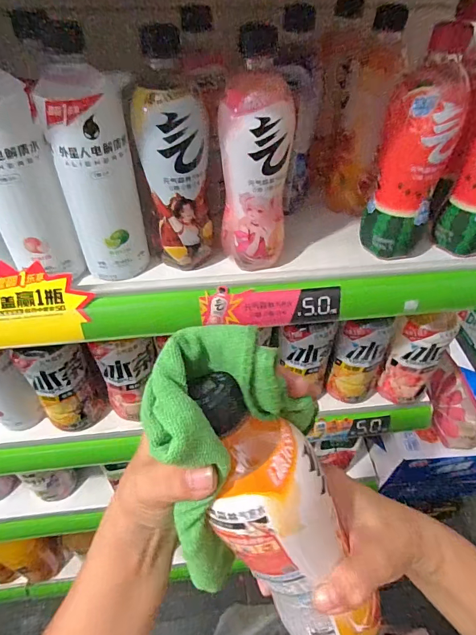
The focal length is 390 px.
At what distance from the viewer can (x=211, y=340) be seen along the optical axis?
183 mm

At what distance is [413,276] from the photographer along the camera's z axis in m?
0.46

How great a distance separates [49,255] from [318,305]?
27.8 cm

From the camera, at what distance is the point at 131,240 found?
390 millimetres

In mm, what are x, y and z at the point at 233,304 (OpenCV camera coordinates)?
(-4, -13, 410)

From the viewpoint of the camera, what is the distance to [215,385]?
0.18m

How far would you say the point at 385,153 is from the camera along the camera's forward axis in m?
0.38

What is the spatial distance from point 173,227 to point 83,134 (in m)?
0.11

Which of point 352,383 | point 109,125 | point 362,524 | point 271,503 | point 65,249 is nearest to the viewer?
point 271,503

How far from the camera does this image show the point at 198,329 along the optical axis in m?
0.18

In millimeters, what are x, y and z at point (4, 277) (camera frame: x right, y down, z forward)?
(-225, -39, 376)

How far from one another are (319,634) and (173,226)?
1.103 feet

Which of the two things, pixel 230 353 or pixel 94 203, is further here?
pixel 94 203

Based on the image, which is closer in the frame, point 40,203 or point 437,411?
point 40,203

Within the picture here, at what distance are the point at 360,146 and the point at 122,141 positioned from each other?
0.882 ft

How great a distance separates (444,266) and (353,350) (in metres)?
0.17

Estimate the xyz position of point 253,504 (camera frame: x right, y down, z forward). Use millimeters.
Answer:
(7, 86, 180)

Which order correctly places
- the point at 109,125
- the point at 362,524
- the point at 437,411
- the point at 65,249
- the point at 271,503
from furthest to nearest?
the point at 437,411 → the point at 65,249 → the point at 109,125 → the point at 362,524 → the point at 271,503

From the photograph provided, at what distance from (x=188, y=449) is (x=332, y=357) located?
0.50 metres

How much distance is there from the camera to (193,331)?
0.605ft

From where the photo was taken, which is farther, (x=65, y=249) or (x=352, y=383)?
(x=352, y=383)

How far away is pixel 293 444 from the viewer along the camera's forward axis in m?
0.19

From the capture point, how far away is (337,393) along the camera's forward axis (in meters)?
0.66
